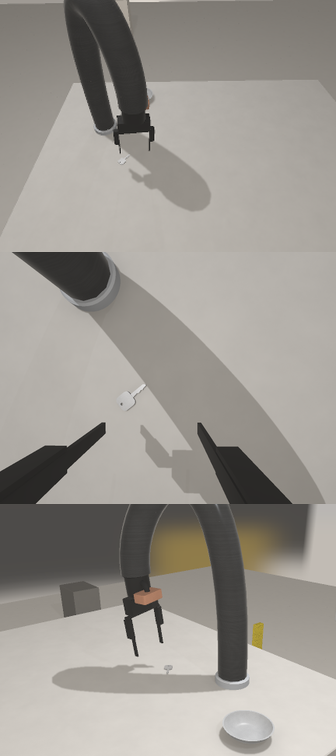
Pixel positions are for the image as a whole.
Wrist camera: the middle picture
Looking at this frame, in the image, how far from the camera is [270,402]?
0.697 feet

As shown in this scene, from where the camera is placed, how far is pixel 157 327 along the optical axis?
0.762 feet

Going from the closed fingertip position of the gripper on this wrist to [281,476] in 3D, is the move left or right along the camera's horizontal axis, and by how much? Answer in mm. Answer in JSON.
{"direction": "right", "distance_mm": 167}

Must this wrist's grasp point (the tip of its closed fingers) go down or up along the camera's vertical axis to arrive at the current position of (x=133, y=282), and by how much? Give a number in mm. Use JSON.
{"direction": "up", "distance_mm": 196}

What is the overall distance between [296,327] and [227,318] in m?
0.094

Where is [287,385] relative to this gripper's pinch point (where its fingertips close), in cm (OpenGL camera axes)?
(17.8, 4.0, -5.7)

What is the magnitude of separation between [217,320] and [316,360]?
0.466 ft

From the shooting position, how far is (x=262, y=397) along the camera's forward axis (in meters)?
0.214

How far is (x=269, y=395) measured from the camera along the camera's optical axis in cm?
21.3

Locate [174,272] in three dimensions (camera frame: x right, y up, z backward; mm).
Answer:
(9, 158, -233)

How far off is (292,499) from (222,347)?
0.725ft

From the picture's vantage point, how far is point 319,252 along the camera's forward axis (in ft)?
0.703

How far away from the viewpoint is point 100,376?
0.238m

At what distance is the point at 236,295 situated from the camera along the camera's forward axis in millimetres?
223

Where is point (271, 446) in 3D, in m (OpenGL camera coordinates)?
(0.140, -0.092, -0.210)

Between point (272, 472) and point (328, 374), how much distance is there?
0.150 m

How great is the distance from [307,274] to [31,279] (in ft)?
1.379

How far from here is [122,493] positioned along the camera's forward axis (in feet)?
0.744

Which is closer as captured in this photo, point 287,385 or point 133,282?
point 287,385

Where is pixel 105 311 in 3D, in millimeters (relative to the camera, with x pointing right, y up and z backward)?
(-97, 104, -241)

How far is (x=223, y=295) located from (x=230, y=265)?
0.044 meters

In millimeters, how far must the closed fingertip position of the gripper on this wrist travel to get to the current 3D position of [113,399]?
104

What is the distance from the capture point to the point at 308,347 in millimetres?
211
